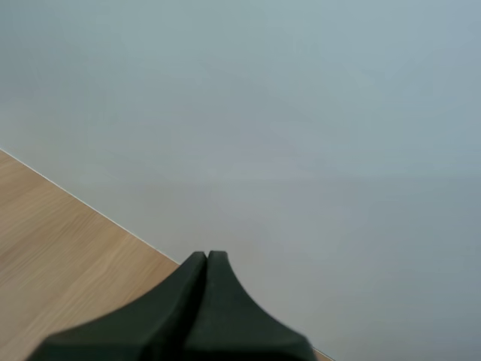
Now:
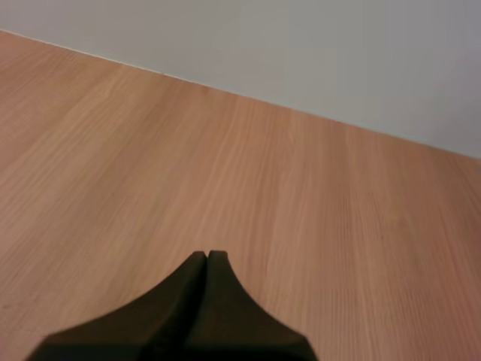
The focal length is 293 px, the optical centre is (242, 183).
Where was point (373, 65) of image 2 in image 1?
[310, 310]
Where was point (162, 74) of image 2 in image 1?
[155, 250]
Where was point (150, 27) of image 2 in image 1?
[155, 223]
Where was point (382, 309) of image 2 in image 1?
out of view
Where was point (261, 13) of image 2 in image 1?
[234, 251]
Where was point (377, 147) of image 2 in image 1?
out of view
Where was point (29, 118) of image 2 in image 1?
[38, 288]
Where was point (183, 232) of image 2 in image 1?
out of view
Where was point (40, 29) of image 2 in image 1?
[78, 190]
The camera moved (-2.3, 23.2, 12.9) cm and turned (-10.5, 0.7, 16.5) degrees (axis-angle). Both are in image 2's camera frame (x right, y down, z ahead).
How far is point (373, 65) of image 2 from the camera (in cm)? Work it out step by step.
In image 1: (310, 310)
Lens distortion: small
Without the rotation = (310, 310) rotated by (10.5, -0.7, -16.5) degrees = (327, 229)
Parallax in y = 229 - 65 = 164 px
Pixels from centre = 229 - 183 = 46 px
Depth = (focal length * move down - pixels from centre * move ahead) / parallax = (293 * 23.2 - 46 * 12.9) / 164 = (6797.6 - 593.4) / 164 = 6204.2 / 164 = 37.8 cm
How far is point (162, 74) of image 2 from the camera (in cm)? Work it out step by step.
In image 1: (155, 250)
Lens distortion: small
Without the rotation = (155, 250) rotated by (10.5, -0.7, -16.5) degrees = (168, 218)
Parallax in y = 218 - 74 = 144 px
Pixels from centre = 218 - 183 = 35 px
Depth = (focal length * move down - pixels from centre * move ahead) / parallax = (293 * 23.2 - 35 * 12.9) / 144 = (6797.6 - 451.5) / 144 = 6346.1 / 144 = 44.1 cm
